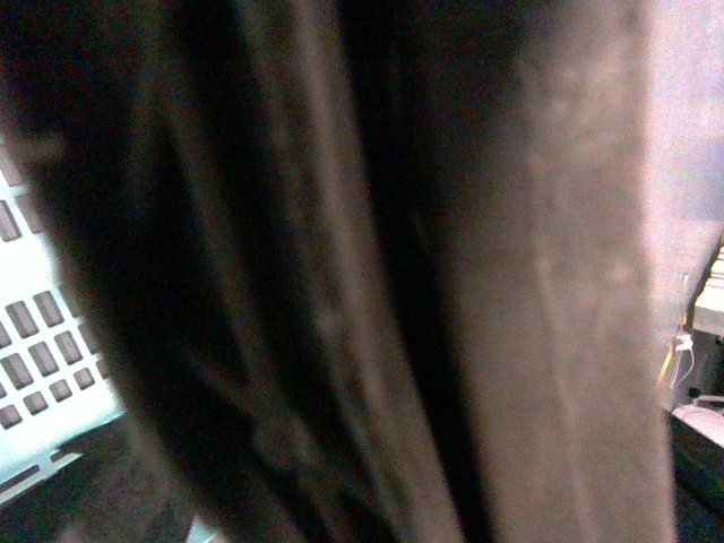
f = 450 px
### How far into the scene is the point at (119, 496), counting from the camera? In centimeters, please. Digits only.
7.1

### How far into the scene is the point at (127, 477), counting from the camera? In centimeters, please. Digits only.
7.6

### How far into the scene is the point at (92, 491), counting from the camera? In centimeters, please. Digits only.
7.0

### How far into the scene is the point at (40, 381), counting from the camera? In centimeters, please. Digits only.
22.9

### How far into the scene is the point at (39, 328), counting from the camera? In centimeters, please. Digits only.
22.6

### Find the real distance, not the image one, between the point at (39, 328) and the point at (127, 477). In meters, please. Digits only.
0.195

